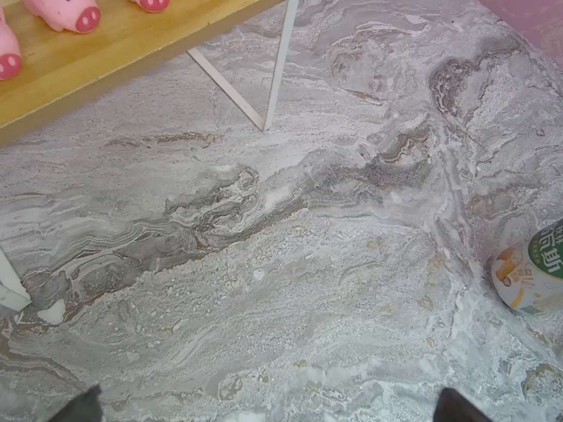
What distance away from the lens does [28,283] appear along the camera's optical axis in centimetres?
28.9

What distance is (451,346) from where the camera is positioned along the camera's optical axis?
0.333 m

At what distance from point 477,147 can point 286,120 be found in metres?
0.246

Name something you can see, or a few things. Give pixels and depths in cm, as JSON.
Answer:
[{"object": "marble-look table", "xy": [312, 230], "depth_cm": 35.9}]

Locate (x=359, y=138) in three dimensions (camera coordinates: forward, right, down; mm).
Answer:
(423, 93, -83)

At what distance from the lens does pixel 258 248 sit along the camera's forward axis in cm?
34.0

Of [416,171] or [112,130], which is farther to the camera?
[416,171]

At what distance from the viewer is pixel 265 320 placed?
1.025 feet

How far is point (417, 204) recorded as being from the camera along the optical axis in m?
0.395

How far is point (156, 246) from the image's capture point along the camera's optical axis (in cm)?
32.3

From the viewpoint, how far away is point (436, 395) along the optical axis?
311mm

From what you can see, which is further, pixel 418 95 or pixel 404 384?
pixel 418 95

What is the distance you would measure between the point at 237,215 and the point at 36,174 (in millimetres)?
201

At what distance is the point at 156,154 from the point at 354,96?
0.844ft

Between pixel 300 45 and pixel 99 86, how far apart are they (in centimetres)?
34.0

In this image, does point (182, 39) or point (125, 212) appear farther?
point (125, 212)

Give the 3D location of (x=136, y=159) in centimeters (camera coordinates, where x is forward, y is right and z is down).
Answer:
(35.8, -15.4, -5.1)

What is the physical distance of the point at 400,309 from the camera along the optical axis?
0.339 metres
